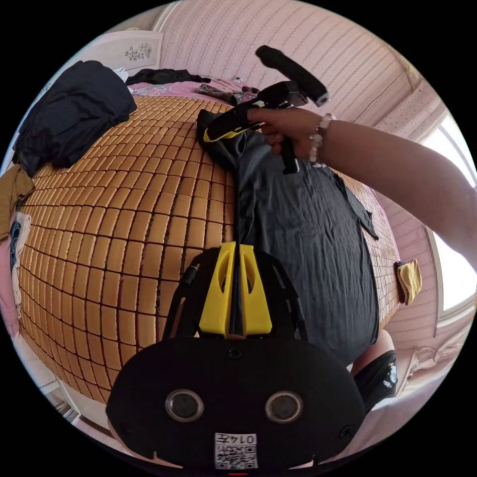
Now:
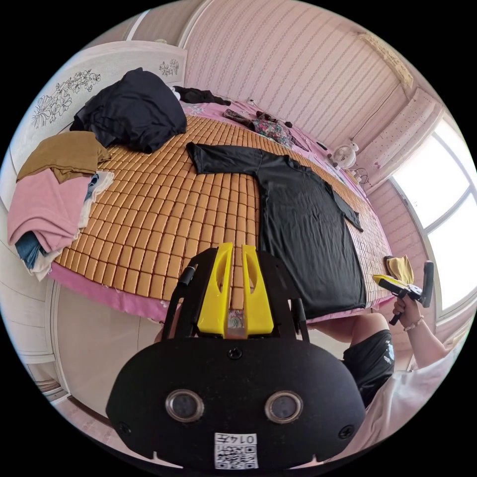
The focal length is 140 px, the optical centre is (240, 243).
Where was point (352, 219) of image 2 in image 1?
[367, 225]
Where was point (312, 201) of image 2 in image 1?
[322, 208]
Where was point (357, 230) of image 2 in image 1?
[372, 237]
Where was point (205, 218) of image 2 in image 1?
[121, 296]
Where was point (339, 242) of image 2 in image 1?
[357, 269]
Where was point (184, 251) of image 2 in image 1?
[104, 356]
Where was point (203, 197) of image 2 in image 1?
[118, 243]
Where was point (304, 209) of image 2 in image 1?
[314, 226]
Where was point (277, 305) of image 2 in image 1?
on the gripper
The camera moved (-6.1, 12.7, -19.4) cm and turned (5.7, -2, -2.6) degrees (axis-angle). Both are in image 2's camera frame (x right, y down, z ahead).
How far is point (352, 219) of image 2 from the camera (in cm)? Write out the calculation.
Same point in image 1: (367, 225)
Lens distortion: too large to triangulate
Depth: about 65.2 cm
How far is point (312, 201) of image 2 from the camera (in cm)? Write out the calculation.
Same point in image 1: (322, 208)
Lens distortion: too large to triangulate
Depth: about 54.2 cm
